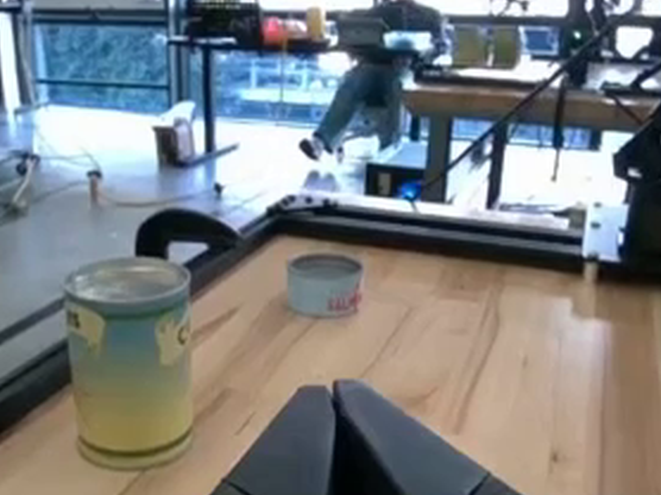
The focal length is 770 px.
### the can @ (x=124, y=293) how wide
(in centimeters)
6.3 centimeters.

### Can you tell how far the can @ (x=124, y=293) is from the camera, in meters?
0.398 meters.

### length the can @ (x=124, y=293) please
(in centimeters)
11.3 centimeters.

